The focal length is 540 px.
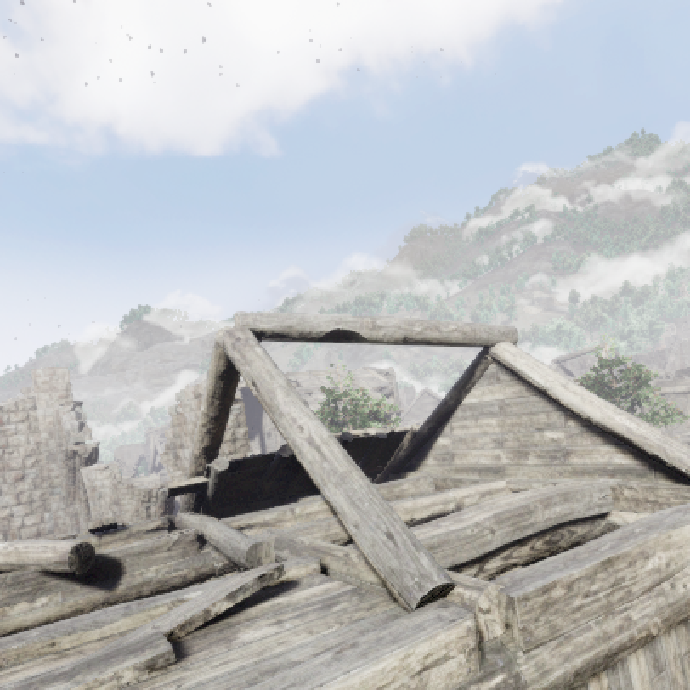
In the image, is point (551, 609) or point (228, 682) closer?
point (228, 682)

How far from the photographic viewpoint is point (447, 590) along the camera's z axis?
12.8ft

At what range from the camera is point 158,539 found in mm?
8622

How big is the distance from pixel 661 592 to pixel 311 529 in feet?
15.5

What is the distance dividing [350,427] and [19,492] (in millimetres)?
13920

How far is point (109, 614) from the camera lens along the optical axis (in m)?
4.78

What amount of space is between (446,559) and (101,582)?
212 inches

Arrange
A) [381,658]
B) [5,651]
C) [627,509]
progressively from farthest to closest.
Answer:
[627,509]
[5,651]
[381,658]

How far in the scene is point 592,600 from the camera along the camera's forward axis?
152 inches

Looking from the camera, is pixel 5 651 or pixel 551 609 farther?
pixel 5 651

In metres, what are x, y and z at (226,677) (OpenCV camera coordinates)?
(-0.75, 2.15, 3.35)

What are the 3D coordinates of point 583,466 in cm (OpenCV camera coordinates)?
(374, 192, 794)

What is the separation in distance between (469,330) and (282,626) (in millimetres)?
6568

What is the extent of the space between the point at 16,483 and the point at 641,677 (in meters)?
25.3

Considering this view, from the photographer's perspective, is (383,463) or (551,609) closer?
(551,609)

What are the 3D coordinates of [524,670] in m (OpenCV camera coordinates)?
(1.25, 2.28, 3.43)

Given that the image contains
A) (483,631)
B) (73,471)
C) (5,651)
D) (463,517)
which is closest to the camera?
(483,631)

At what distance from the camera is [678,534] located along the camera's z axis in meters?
4.49

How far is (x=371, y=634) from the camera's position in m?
3.41

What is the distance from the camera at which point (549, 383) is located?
27.9 ft

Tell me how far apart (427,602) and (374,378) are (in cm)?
3216

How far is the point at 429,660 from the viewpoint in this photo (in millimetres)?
3184

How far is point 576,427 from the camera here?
26.6 ft
